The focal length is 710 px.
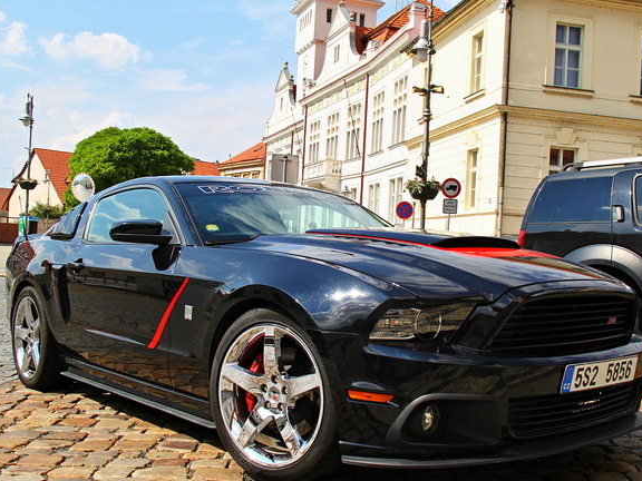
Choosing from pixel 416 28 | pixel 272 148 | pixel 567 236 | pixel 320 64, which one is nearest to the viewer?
pixel 567 236

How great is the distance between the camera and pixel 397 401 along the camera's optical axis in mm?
2626

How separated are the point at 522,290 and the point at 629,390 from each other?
2.84 ft

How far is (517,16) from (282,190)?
21.0m

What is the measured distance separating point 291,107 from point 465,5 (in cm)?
2881

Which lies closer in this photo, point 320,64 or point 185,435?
point 185,435

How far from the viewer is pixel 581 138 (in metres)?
23.3

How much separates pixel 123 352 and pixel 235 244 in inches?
37.6

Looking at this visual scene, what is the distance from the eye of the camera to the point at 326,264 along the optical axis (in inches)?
119

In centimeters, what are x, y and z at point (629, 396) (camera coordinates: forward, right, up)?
(325, 141, -72)

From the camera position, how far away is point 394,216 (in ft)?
112

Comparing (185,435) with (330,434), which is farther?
(185,435)

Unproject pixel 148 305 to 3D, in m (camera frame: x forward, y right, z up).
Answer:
(3.75, -0.90, -0.34)

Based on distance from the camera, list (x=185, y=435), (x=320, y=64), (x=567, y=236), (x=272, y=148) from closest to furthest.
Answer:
(x=185, y=435) → (x=567, y=236) → (x=320, y=64) → (x=272, y=148)

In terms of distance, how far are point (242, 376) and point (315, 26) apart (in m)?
47.7

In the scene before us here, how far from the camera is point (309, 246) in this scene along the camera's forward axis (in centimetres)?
340

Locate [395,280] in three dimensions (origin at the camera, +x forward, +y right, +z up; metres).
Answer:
(2.82, 0.29, -0.16)

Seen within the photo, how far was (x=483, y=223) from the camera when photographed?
77.2 feet

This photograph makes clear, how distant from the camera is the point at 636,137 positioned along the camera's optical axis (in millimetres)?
23418

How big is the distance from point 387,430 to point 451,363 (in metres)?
0.35

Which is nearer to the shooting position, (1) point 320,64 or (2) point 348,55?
(2) point 348,55

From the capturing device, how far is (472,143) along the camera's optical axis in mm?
24920

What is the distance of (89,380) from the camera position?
4342mm
